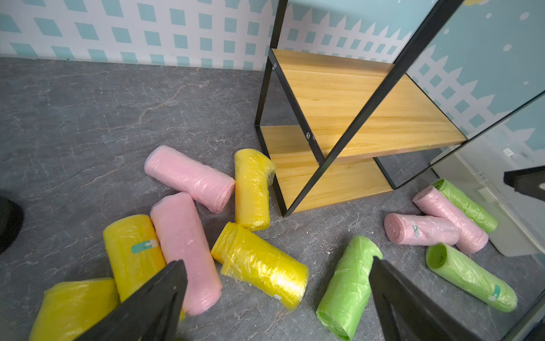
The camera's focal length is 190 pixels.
Distance from the fingertips to the yellow roll located at (259, 266): 17 cm.
